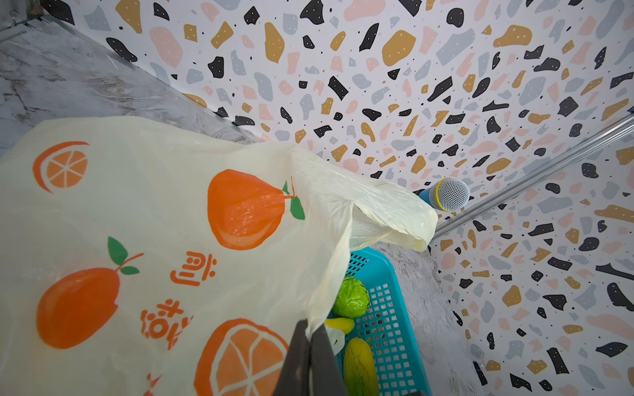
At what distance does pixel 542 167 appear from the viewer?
0.699m

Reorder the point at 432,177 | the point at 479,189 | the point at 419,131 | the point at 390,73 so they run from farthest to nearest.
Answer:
1. the point at 479,189
2. the point at 432,177
3. the point at 419,131
4. the point at 390,73

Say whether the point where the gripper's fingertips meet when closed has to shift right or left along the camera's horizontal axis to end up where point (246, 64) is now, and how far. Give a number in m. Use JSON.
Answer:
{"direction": "left", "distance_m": 0.139}

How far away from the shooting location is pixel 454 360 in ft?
1.916

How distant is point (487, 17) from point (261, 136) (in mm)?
519

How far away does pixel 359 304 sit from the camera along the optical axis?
1.237 feet

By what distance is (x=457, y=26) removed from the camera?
0.432m

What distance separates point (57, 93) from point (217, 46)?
25.6cm

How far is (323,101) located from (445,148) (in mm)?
380

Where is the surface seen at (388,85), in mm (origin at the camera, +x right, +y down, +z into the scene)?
(172, -261, 506)

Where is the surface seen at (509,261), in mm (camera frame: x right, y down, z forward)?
(625, 158, 704)

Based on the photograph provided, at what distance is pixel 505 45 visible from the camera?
45.7 cm

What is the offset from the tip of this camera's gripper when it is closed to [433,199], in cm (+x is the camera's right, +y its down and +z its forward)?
(19.6, -6.4, 26.7)

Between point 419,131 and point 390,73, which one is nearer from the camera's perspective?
point 390,73

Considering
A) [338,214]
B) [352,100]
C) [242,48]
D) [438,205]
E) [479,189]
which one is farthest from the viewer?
[479,189]

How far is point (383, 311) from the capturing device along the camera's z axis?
0.397 meters

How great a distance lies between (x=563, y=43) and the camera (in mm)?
458

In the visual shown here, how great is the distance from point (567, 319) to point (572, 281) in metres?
0.093

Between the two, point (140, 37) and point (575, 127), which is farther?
point (575, 127)

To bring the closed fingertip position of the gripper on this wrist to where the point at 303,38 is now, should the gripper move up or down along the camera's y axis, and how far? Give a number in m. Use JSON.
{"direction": "up", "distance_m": 0.362}

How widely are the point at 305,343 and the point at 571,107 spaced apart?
0.859 metres

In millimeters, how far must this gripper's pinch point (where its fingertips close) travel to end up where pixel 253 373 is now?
40

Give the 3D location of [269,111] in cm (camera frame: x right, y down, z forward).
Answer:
(-10.5, -21.8, 53.3)

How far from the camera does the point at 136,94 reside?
15.76 inches

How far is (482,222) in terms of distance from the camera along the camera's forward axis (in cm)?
79.7

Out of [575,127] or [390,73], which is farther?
[575,127]

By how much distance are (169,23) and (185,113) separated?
142mm
